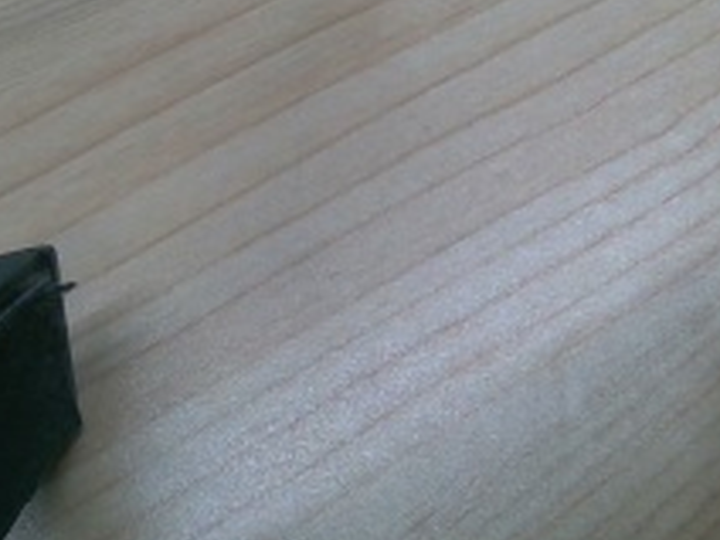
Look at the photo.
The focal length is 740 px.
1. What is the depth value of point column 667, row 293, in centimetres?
10
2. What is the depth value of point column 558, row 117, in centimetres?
12
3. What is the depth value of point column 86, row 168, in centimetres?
11
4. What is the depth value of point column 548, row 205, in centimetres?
11
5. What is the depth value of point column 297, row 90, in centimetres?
12
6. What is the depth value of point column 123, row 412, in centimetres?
10
